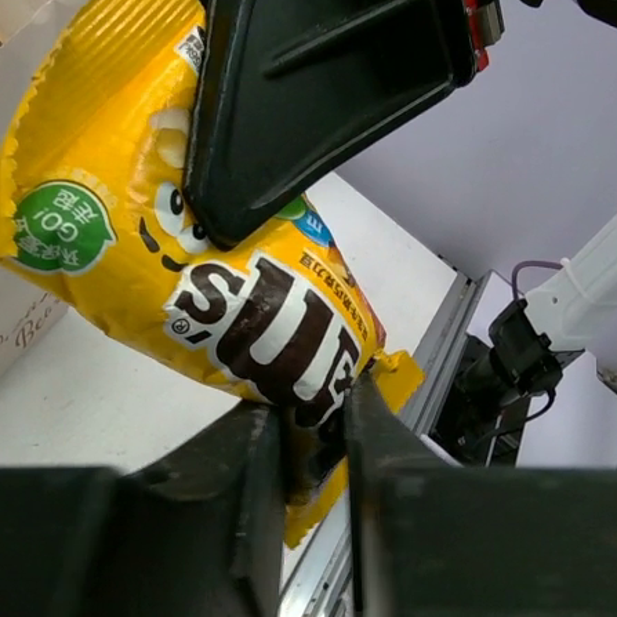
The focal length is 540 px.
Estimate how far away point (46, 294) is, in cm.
37.7
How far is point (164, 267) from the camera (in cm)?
9.7
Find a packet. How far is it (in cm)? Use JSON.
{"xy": [269, 320], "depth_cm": 10.6}
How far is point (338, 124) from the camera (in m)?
0.115
